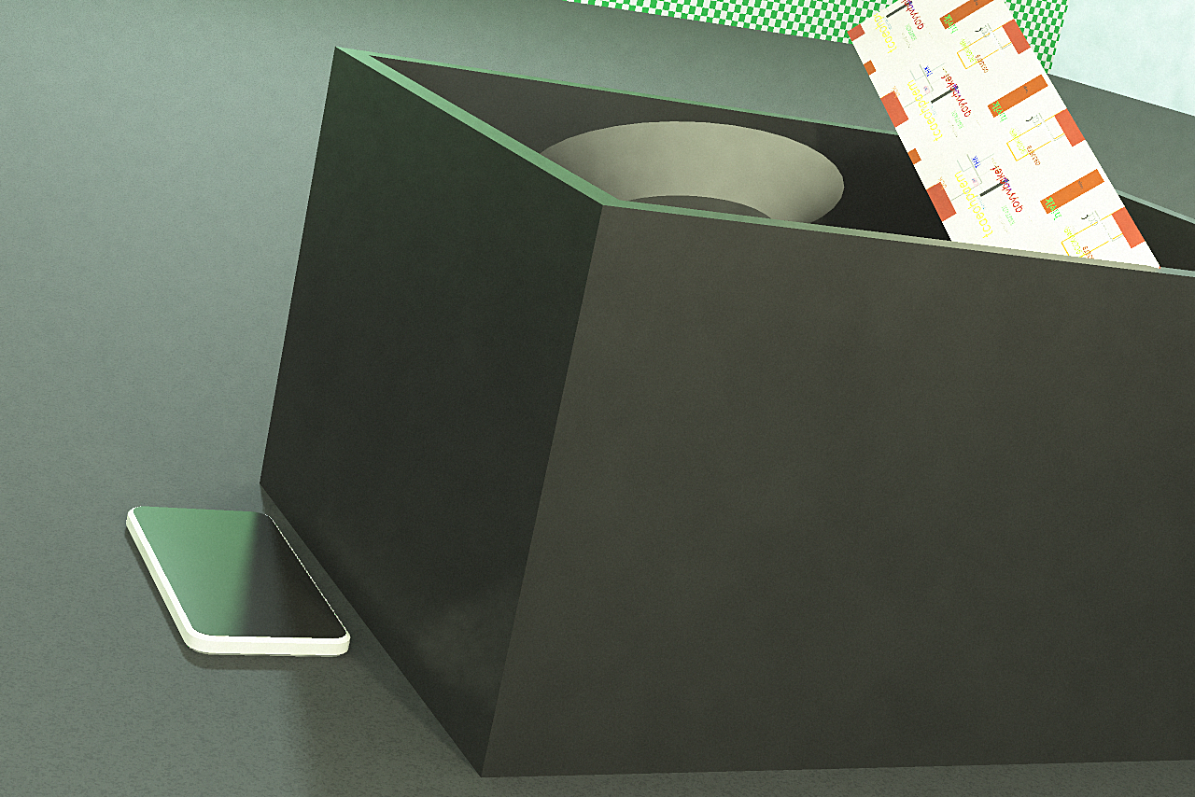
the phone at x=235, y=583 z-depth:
85.6 cm
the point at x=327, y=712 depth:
77.5 cm
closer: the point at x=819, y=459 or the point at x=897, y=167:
the point at x=819, y=459
